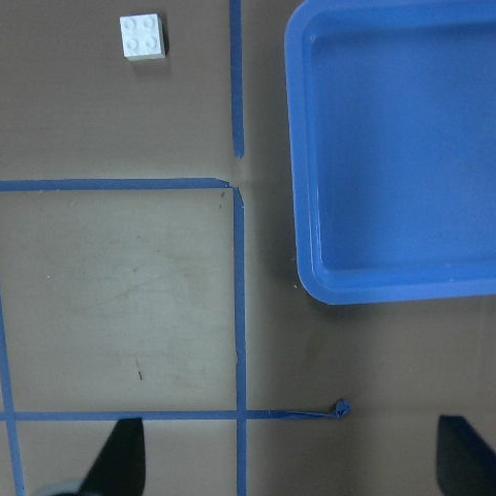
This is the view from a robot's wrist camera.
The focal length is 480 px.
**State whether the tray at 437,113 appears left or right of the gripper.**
right

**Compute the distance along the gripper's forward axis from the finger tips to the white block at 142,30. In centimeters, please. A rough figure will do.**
28cm

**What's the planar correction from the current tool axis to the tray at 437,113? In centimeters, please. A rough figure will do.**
15cm right, then 15cm up

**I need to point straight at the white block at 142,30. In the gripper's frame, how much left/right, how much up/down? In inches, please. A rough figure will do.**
4in left, then 9in up

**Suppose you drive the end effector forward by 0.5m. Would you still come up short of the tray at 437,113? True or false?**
false

